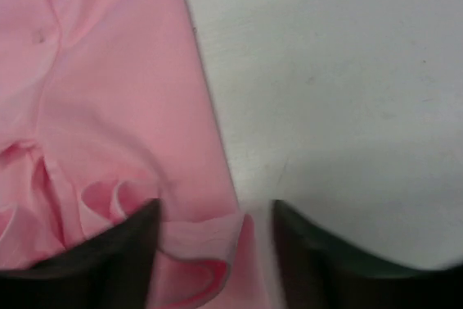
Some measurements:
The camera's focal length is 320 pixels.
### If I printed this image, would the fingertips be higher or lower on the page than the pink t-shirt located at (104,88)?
lower

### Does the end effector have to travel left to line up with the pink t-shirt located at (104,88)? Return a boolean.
true

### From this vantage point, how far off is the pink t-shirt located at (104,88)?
21.1 cm

